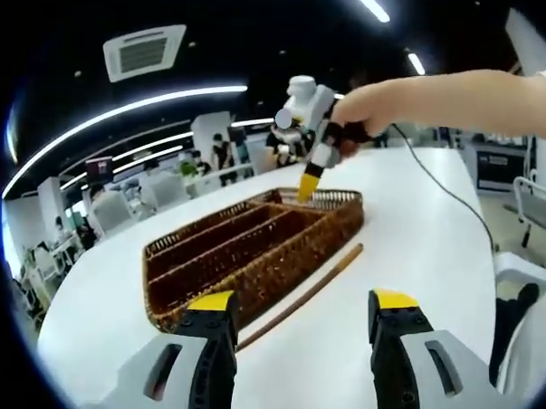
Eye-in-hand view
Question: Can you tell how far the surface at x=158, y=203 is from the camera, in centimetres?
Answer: 188.1cm

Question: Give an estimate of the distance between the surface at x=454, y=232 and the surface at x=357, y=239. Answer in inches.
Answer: 6.3in

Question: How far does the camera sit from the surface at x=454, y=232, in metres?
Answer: 0.186m

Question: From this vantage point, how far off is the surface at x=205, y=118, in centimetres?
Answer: 353.6cm

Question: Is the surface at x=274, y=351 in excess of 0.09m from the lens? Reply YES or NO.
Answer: YES

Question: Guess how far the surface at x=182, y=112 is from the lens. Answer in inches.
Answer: 134.8in

